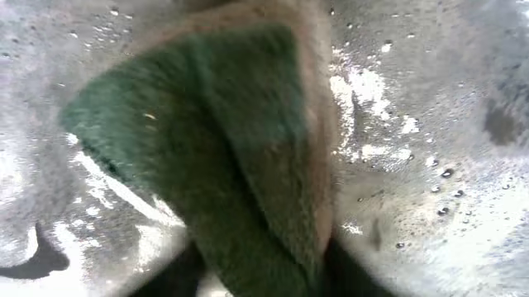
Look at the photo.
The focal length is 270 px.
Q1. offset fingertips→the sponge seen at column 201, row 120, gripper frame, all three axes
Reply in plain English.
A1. For the tool tip to get to the sponge seen at column 201, row 120, move it 16 mm left, 47 mm up and 3 mm back.

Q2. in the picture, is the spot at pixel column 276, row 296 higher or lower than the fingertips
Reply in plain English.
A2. The spot at pixel column 276, row 296 is lower in the picture.

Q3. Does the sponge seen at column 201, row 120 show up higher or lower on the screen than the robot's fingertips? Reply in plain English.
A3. The sponge seen at column 201, row 120 is higher in the image.

